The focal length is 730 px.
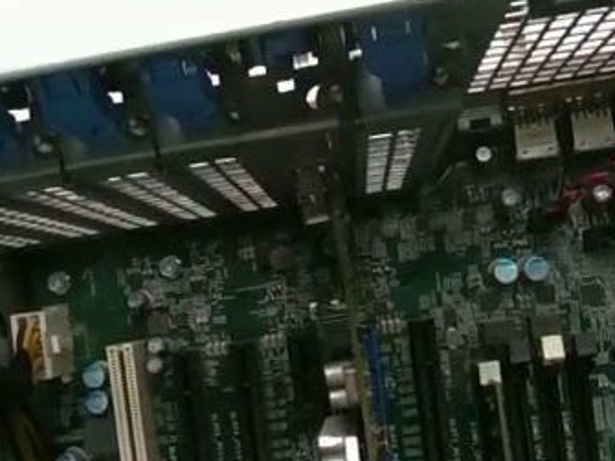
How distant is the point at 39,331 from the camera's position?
0.23 meters

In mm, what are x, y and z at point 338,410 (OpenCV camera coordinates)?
(8, 45, 179)

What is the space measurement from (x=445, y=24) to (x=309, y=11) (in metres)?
0.05

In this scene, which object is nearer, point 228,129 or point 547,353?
point 228,129

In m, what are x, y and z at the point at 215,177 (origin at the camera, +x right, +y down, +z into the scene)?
(-0.023, -0.013, 0.180)

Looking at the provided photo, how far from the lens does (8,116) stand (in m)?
0.14

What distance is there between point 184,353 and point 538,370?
0.12 metres

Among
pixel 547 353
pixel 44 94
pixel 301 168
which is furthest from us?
pixel 547 353

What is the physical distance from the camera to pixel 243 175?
18.1 centimetres

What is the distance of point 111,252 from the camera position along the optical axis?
25.9 cm

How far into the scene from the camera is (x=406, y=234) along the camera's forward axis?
0.25m

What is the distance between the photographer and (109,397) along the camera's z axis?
0.811ft

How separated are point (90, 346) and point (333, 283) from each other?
0.09 m

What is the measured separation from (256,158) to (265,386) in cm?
11.1

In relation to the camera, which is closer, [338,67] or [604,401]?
[338,67]

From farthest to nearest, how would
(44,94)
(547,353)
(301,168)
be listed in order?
(547,353) → (301,168) → (44,94)

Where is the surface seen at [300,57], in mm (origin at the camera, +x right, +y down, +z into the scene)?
(-2, -33, 143)

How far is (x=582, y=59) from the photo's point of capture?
198mm

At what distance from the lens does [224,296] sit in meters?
0.25

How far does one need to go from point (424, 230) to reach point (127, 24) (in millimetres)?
161

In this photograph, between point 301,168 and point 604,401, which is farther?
point 604,401

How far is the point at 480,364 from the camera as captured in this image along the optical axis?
22.6 cm

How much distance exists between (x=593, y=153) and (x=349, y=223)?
0.08 metres
